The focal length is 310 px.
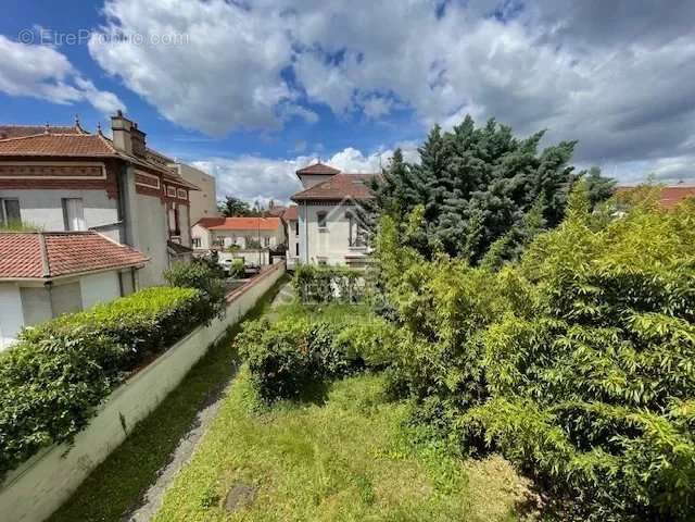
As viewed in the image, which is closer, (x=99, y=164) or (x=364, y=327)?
(x=364, y=327)

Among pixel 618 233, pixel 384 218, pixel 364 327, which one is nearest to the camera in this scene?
pixel 618 233

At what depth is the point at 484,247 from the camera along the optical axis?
8922mm

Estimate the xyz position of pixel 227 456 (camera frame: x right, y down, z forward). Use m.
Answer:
(-1.98, 3.22, 5.16)

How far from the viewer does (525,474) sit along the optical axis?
4801 mm

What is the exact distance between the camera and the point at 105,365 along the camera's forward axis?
5352 millimetres

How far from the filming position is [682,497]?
268 cm

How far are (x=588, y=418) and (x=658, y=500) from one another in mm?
741

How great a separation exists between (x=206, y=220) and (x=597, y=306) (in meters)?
43.2

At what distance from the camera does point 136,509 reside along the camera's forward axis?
4.23 metres

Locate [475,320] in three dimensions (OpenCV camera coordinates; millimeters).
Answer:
(2022, 938, 4945)

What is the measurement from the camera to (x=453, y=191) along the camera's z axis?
9102 millimetres

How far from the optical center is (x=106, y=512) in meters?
4.14

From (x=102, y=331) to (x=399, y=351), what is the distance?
5.32 metres

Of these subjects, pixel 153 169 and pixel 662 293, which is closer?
pixel 662 293

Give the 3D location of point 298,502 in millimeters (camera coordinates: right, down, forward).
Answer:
(-680, 3325, 4293)

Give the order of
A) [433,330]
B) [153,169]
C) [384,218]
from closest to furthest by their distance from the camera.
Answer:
[433,330]
[384,218]
[153,169]

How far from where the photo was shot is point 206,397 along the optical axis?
7184 mm

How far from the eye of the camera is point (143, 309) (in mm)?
6816

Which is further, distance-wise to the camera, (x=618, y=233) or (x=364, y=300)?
(x=364, y=300)

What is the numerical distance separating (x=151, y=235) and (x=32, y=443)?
13.5 m

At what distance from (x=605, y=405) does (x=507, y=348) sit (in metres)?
0.99

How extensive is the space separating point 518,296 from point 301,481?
13.5 feet
